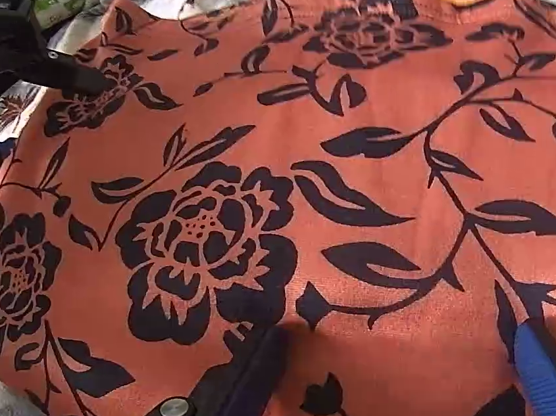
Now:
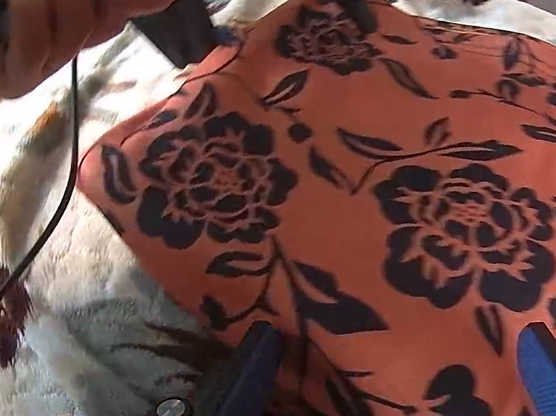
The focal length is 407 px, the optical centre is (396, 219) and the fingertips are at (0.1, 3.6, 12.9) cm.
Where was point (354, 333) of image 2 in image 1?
[111, 392]
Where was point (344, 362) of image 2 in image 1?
out of view
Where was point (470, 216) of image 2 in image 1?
[200, 229]
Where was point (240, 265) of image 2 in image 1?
[28, 357]
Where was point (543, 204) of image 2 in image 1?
[280, 180]
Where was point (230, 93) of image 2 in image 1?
[12, 200]
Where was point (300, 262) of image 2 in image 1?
[62, 339]
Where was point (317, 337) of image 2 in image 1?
[88, 403]
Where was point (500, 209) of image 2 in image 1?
[231, 207]
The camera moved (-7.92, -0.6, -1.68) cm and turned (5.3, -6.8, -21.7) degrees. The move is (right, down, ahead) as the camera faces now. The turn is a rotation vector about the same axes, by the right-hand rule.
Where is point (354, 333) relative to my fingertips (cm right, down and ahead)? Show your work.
Same point in image 1: (111, 392)
Lens distortion: too large to triangulate
Depth by eye ≈ 12.0 cm
Right of the camera ≈ -1.3 cm
Down from the camera ≈ 3.5 cm
From the fingertips = (right, down, depth) - fingertips = (-1.3, 3.5, 12.0) - (0.1, 3.6, 12.9) = (-1.4, -0.1, -0.9) cm
Is that point where the fingertips would close? yes
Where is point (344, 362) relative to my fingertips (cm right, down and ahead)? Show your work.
Same point in image 1: out of view, so can't triangulate
Depth by eye ≈ 11.6 cm
Right of the camera ≈ -1.6 cm
Down from the camera ≈ 4.3 cm
From the fingertips = (right, down, depth) - fingertips = (-1.6, 4.3, 11.6) - (0.1, 3.6, 12.9) = (-1.7, 0.7, -1.3) cm
Is that point where the fingertips would close? yes
